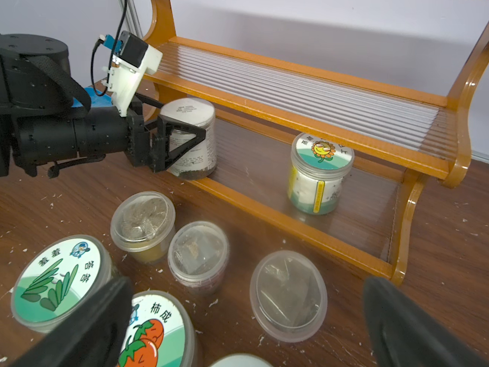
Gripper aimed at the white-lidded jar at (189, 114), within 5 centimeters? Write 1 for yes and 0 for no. 0
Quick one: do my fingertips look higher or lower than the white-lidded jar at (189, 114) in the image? Lower.
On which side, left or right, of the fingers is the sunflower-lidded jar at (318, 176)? Right.
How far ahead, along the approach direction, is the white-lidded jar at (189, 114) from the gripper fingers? About 31.8 centimeters.
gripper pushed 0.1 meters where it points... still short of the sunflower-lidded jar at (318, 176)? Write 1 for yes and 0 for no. 1
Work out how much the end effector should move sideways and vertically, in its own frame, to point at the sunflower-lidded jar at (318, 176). 10.7 centimeters right, then 9.1 centimeters down.
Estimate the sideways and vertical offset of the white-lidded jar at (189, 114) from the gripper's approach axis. 7.6 centimeters left, then 4.4 centimeters down.
